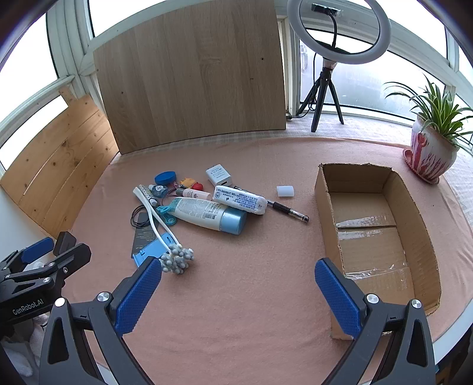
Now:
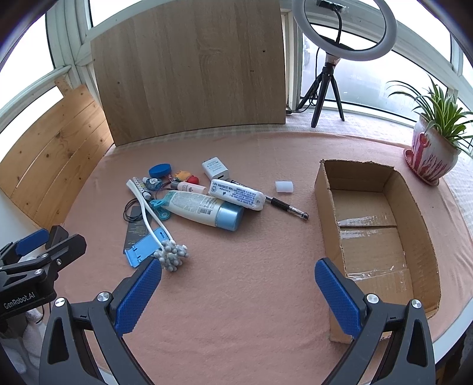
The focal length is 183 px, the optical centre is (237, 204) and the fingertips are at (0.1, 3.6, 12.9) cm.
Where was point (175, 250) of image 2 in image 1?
[181, 253]
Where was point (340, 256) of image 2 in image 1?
[338, 256]
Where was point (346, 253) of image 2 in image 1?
[346, 253]
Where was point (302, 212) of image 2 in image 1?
[302, 215]
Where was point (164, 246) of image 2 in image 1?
[171, 249]
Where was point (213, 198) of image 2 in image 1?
[217, 204]
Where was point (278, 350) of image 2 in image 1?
[280, 348]
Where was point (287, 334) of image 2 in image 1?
[289, 333]
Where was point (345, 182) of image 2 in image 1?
[344, 185]
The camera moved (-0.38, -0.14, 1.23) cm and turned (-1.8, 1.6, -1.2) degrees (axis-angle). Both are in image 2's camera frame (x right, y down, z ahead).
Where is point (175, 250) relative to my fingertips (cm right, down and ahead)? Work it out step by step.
Same point in image 1: (181, 253)
Lens distortion: small
Corrected for the turn = (181, 253) rotated by (1.8, -1.6, 1.2) degrees = (175, 246)
Disparity in y = 246 - 250 = -4 px, too small to triangulate
Depth by eye ~ 22.1 cm
Right of the camera ~ -8.1 cm
Down from the camera ~ 5.9 cm
From the fingertips = (right, down, depth) - fingertips = (-8.1, 5.9, 22.1) - (0.1, 3.6, 12.9) = (-8.2, 2.3, 9.2) cm
Would the fingertips close on that exact spot? no
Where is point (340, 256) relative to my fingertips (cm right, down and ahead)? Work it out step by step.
Same point in image 1: (338, 256)
Lens distortion: too large to triangulate
Depth by eye ~ 17.0 cm
Right of the camera ~ 11.1 cm
Down from the camera ~ 5.7 cm
From the fingertips = (right, down, depth) - fingertips = (11.1, 5.7, 17.0) - (0.1, 3.6, 12.9) = (11.0, 2.1, 4.1) cm
Would the fingertips close on that exact spot? no
